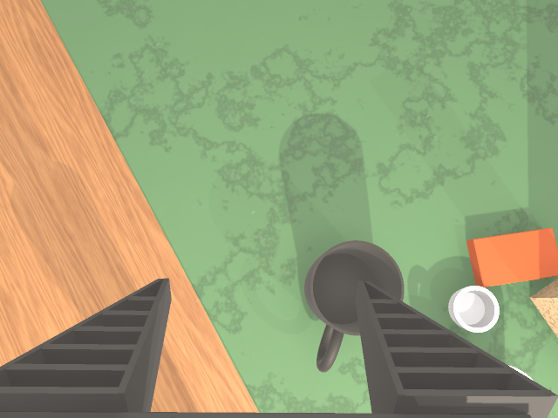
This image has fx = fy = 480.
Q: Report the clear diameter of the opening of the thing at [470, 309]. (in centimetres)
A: 3.6
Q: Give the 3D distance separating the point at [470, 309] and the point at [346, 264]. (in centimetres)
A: 13.2
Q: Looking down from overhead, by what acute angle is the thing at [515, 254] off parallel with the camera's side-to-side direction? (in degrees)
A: 8
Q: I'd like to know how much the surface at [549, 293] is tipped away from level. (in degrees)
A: 90
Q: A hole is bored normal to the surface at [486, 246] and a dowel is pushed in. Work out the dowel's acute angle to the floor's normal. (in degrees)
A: 0
